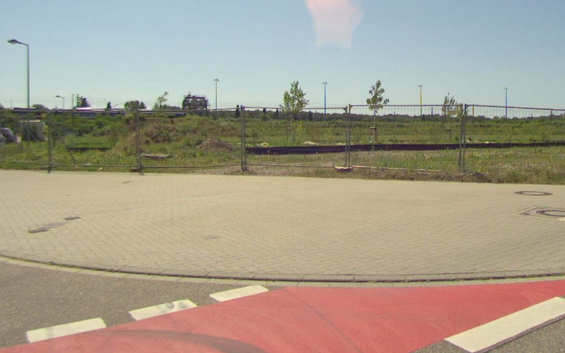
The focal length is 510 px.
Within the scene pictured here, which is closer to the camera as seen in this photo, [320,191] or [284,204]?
[284,204]

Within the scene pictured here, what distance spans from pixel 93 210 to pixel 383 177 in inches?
294

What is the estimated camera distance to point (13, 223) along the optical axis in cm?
853

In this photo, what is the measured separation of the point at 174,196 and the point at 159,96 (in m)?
42.4

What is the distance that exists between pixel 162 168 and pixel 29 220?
8282mm

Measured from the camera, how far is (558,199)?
919 cm

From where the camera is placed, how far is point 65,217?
8973mm

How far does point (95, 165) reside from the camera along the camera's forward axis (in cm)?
1750

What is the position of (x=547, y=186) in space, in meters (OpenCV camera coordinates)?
(6.15, 0.23, 11.39)

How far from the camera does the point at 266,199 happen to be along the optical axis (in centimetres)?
999

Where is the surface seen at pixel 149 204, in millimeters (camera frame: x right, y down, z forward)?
(-2464, 480, 9968)

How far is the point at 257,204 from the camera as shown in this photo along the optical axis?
9406mm

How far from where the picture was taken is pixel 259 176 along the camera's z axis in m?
14.4

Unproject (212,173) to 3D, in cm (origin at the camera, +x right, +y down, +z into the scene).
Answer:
(-205, -12, 1549)

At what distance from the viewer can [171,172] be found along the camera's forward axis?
15.9 metres

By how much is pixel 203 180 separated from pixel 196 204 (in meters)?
4.34

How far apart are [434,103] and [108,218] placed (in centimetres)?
921

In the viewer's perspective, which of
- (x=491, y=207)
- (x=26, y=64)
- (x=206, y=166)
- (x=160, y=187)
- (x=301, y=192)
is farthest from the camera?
(x=26, y=64)

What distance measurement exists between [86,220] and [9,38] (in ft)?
111

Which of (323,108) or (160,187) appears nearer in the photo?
(160,187)

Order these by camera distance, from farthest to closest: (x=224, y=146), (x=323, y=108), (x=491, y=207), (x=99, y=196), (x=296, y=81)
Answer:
(x=296, y=81) > (x=224, y=146) > (x=323, y=108) > (x=99, y=196) > (x=491, y=207)

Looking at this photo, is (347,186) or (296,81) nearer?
(347,186)

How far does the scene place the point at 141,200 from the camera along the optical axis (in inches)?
419
